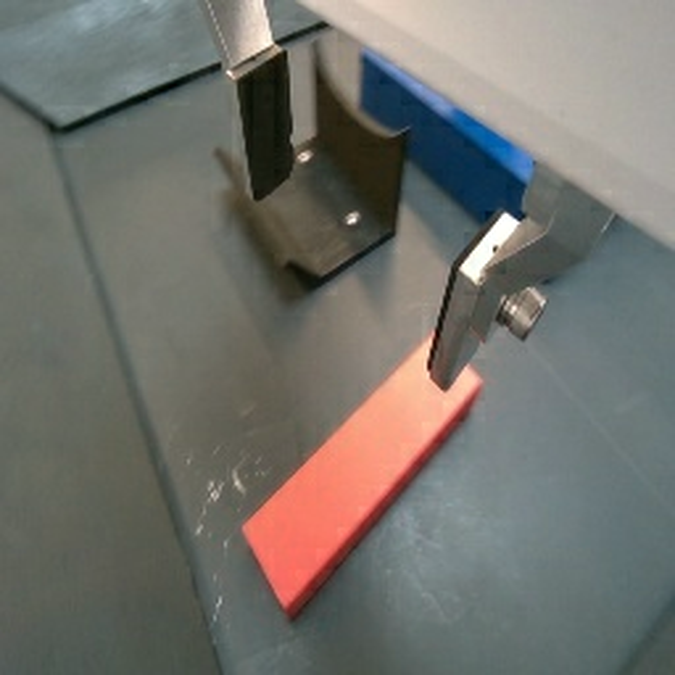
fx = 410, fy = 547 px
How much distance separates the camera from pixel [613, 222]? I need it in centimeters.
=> The depth is 35.0 centimeters.
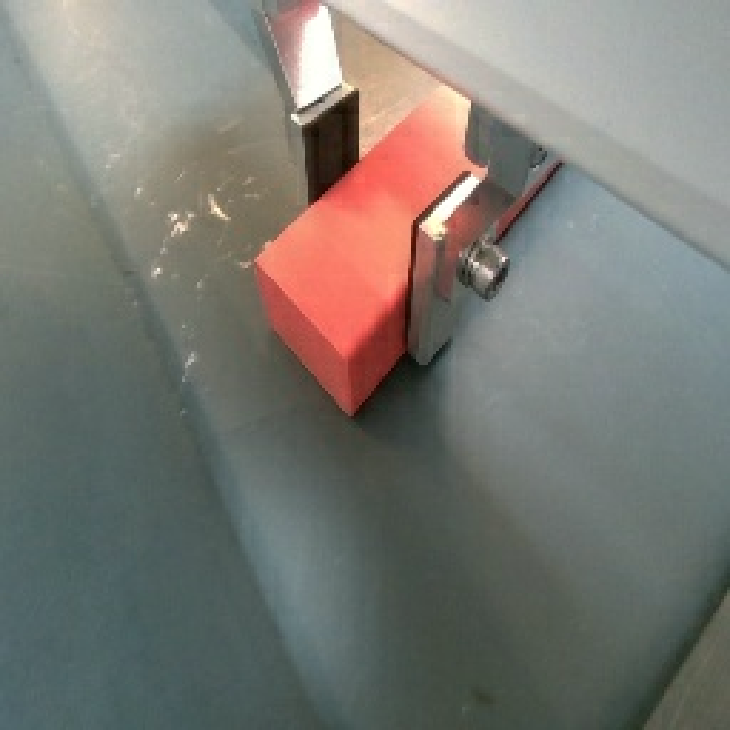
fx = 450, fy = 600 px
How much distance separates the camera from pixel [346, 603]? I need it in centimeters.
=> The depth is 11.7 centimeters.
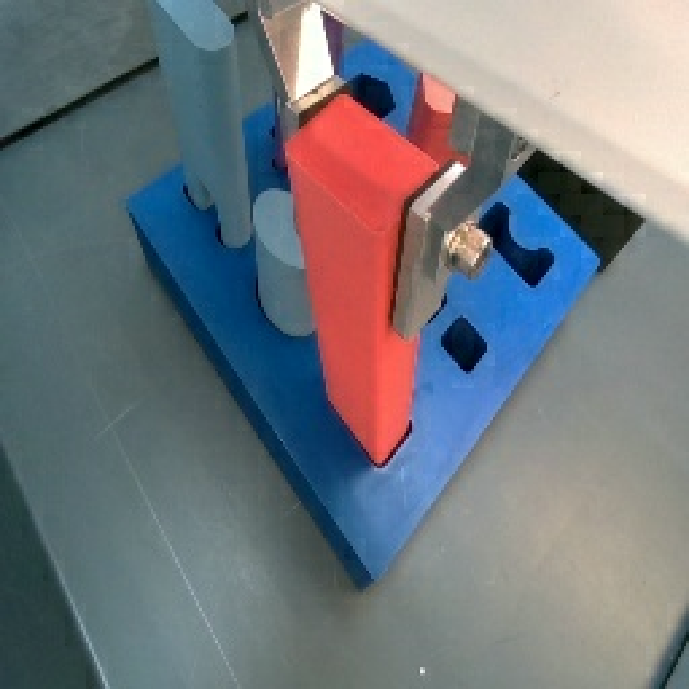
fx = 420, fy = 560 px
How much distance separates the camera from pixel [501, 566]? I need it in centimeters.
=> The depth is 25.8 centimeters.
